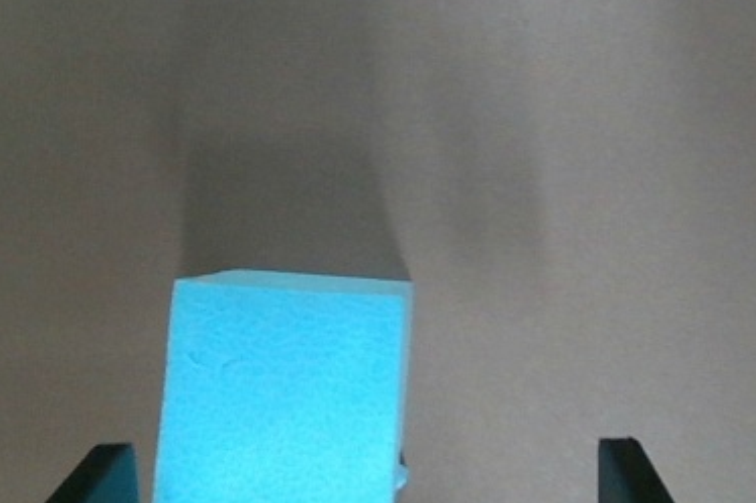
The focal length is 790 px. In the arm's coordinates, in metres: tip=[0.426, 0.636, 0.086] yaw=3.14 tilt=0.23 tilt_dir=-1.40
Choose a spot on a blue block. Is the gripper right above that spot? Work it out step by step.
Blue block: at (284, 362)
Where the gripper would land: (381, 423)
Gap right in the image ≈ -0.024 m
Gap up in the image ≈ 0.015 m
Image right, in the arm's axes = (cos(yaw), sin(yaw)) = (cos(3.14), sin(3.14)) = (-1.000, 0.002)
Image up, in the arm's axes = (-sin(yaw), cos(yaw)) = (-0.002, -1.000)
Move = gap right * image right + gap up * image up = -0.024 * (-1.000, 0.002) + 0.015 * (-0.002, -1.000) = (0.024, -0.015) m
New position = tip + move = (0.426, 0.636) + (0.024, -0.015) = (0.450, 0.621) m
Distance to move = sqrt(0.024^2 + (-0.015)^2) = 0.028 m
Lined up (within 0.02 m)? 0.028 >= 0.02, so no
